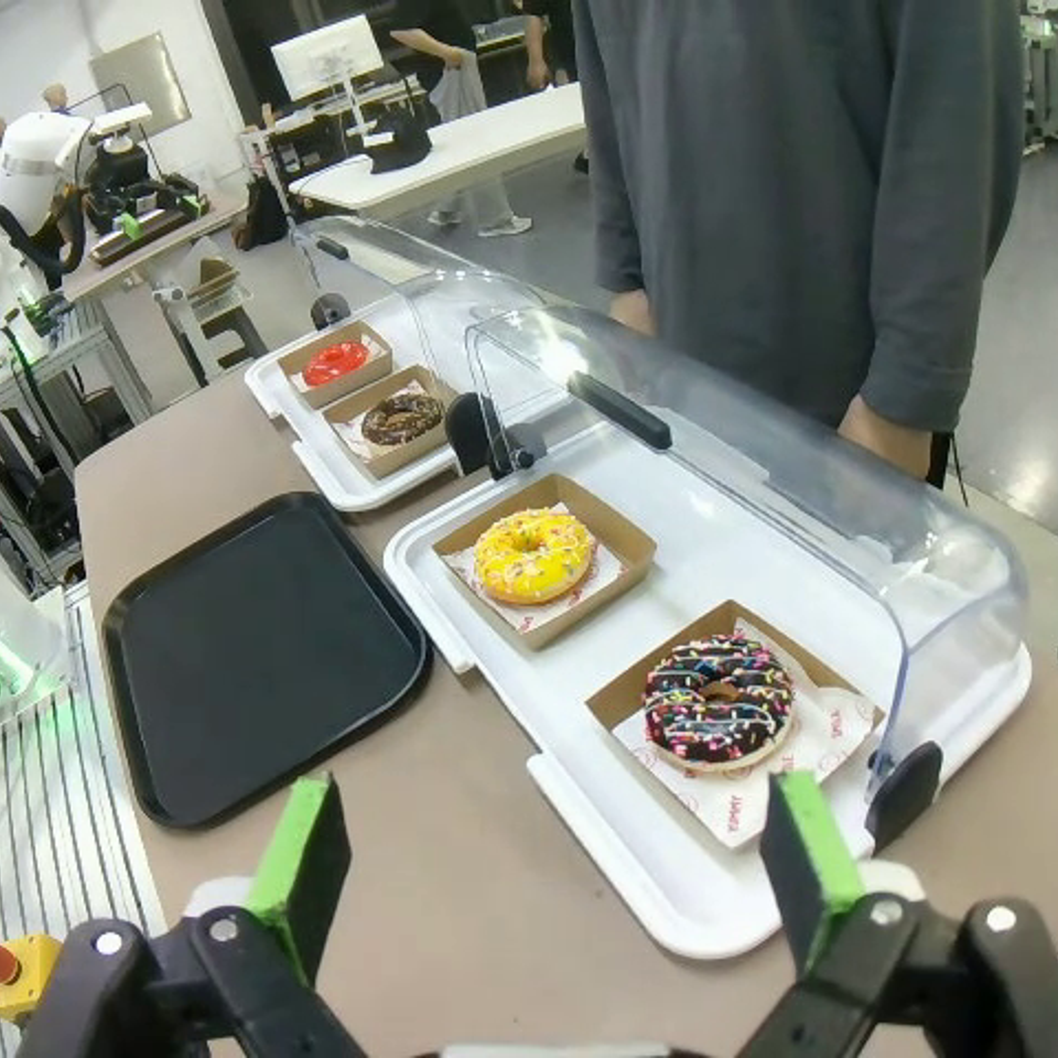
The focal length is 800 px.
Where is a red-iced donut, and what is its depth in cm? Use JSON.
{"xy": [338, 358], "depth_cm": 97.2}
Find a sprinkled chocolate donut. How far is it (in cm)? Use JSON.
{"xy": [721, 693], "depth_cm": 45.9}
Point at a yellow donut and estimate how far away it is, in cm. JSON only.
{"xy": [534, 552], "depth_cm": 60.5}
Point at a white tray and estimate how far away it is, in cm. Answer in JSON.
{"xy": [702, 898], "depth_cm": 40.0}
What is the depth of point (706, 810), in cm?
42.1
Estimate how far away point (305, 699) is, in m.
0.592
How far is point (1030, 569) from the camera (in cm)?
145.7
